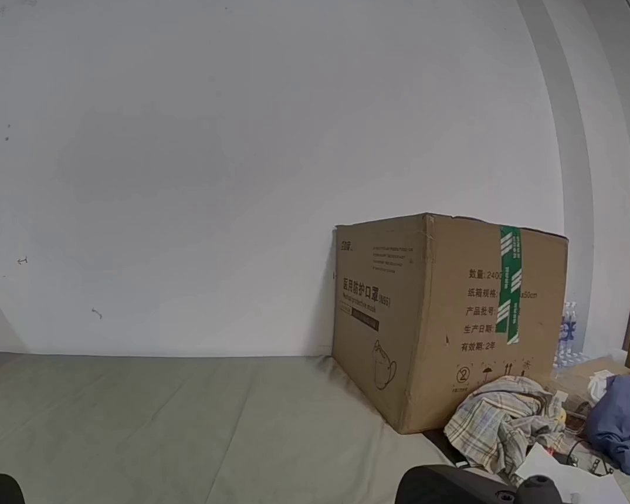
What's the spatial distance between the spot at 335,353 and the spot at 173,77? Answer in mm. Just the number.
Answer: 1225
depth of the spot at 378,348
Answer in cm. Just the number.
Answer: 88.2
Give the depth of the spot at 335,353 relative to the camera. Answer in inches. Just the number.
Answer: 48.3
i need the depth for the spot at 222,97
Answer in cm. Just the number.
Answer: 115.8
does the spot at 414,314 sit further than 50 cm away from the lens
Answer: Yes.
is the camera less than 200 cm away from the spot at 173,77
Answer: Yes.
